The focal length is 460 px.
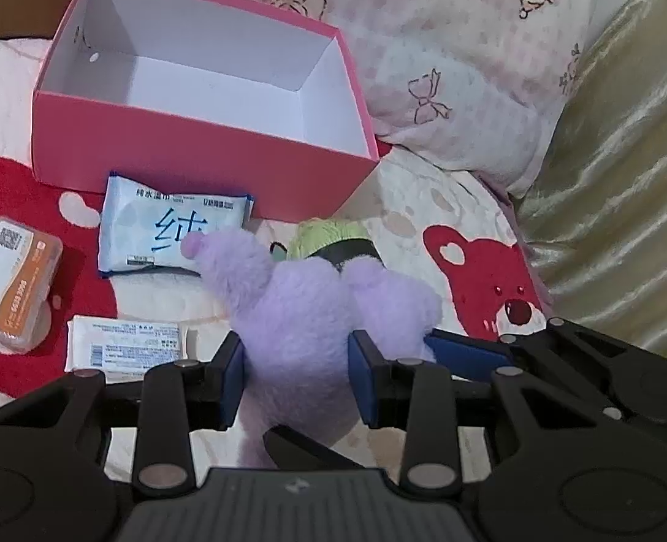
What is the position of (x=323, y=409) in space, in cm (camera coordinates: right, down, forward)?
(-0.3, 4.6, 14.7)

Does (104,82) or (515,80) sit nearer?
(104,82)

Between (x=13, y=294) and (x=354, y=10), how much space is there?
0.458m

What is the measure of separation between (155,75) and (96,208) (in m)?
0.190

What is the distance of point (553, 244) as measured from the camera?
3.031 ft

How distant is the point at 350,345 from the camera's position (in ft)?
0.466

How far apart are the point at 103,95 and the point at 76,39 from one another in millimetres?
72

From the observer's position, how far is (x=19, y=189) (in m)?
0.314

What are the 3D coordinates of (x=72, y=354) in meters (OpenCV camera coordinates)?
(-0.177, 0.061, 0.275)

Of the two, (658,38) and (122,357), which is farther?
(658,38)

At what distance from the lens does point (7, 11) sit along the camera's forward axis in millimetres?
327

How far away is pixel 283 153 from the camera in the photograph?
13.73 inches

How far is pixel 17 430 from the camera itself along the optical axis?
2.44 inches

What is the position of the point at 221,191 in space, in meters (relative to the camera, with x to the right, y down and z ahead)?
(-0.095, -0.067, 0.378)

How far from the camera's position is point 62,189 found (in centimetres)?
33.9

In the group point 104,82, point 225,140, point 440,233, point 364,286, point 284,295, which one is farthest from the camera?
point 440,233

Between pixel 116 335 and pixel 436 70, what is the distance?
1.538 ft

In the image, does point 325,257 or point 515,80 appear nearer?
point 325,257

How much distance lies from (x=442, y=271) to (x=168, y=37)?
1.327 feet

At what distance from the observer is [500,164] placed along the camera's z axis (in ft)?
2.024

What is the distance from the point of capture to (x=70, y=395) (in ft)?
0.264

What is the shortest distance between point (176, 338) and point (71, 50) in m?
0.309

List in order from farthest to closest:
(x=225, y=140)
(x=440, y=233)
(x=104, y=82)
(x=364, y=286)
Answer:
(x=440, y=233) → (x=104, y=82) → (x=225, y=140) → (x=364, y=286)
